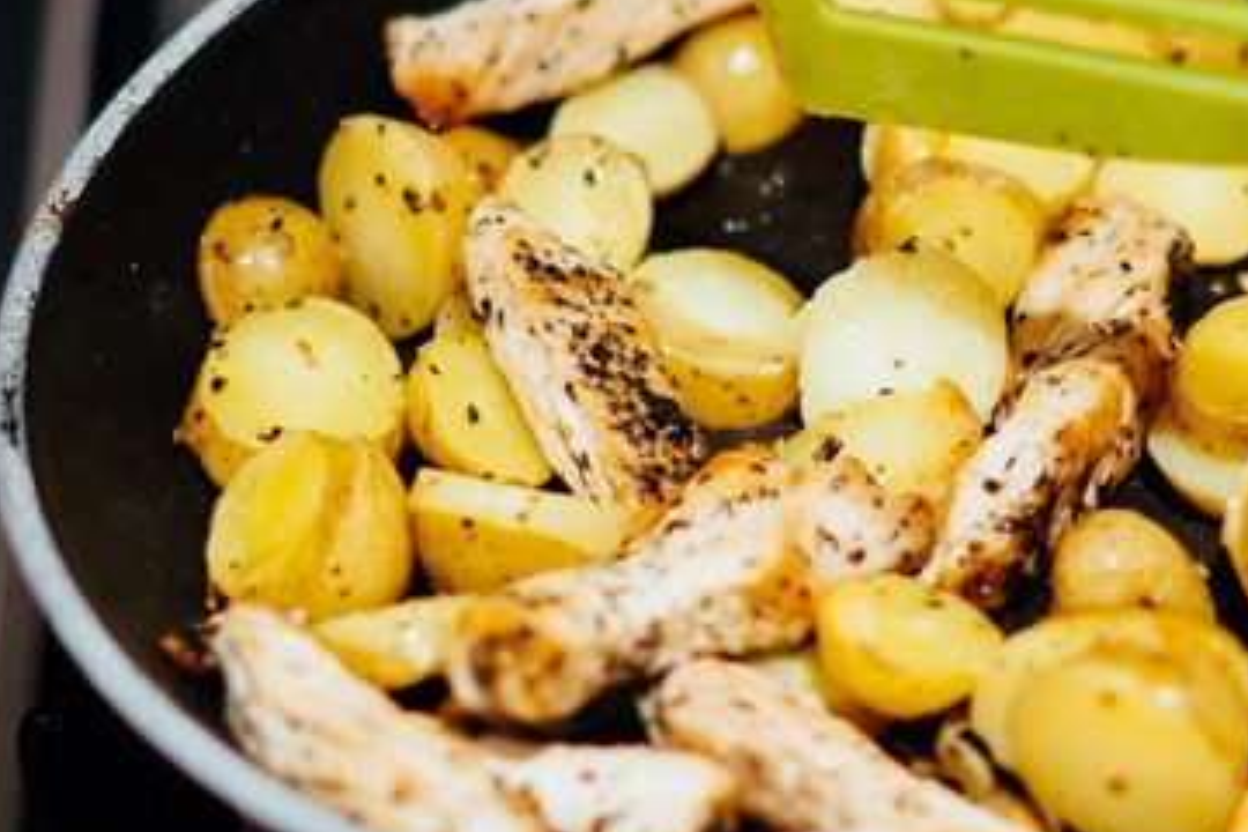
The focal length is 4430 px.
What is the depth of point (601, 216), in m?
0.70
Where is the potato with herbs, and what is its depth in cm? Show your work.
Location: (289, 383)
Endpoints: (182, 410), (400, 355)
Span in pixels = √((400 - 182)² + (410 - 355)²) = 225 px
Physical span ≈ 3.4 cm
Distance = focal length · physical span / span in pixels = 4430 · 3.4 / 225 = 66.9 cm
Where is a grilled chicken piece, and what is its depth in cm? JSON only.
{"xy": [452, 764], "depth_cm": 60.2}
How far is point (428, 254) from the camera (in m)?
0.69
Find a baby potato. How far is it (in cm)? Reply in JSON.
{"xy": [1131, 636], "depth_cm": 62.1}
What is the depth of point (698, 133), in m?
0.73
